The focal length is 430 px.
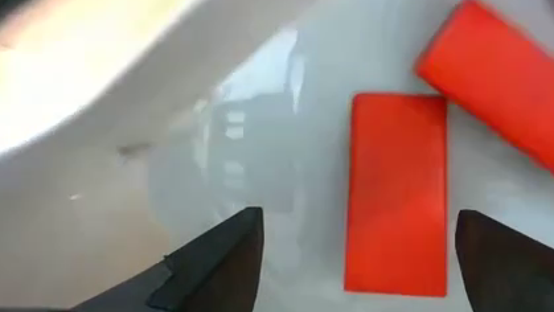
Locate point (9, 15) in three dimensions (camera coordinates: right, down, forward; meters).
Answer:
(-0.093, -0.049, 0.159)

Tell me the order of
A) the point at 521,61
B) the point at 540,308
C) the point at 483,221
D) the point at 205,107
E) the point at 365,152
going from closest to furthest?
the point at 540,308 → the point at 483,221 → the point at 521,61 → the point at 365,152 → the point at 205,107

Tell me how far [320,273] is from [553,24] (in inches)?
4.63

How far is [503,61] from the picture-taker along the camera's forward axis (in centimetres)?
11.6

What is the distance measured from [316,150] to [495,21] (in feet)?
0.229

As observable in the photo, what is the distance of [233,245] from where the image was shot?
0.084 metres

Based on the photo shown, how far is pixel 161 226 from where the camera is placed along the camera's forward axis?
0.167m

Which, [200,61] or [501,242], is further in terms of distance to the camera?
[200,61]

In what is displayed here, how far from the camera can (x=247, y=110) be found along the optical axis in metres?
0.153

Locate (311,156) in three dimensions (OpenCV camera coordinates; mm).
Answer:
(13, 0, 152)

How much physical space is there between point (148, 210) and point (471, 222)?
11.8cm

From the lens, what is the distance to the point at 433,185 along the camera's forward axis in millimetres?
130

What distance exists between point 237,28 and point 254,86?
0.068 feet

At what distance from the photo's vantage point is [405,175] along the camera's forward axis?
13.2 cm

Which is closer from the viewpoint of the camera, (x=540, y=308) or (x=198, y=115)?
(x=540, y=308)

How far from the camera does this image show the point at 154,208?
166mm

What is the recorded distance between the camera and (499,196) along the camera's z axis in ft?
0.471
